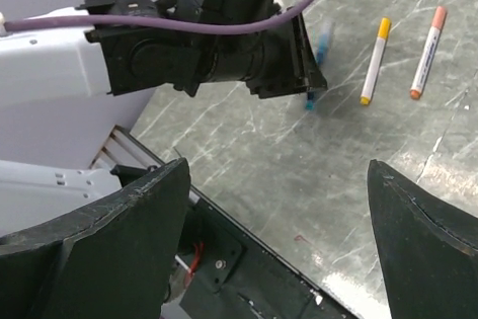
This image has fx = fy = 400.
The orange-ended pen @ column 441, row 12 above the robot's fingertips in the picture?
Yes.

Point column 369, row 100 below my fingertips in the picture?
No.

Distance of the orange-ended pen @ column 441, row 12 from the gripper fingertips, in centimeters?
About 41.9 cm from the orange-ended pen @ column 441, row 12.

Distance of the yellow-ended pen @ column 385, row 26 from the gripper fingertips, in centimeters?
About 42.2 cm from the yellow-ended pen @ column 385, row 26.

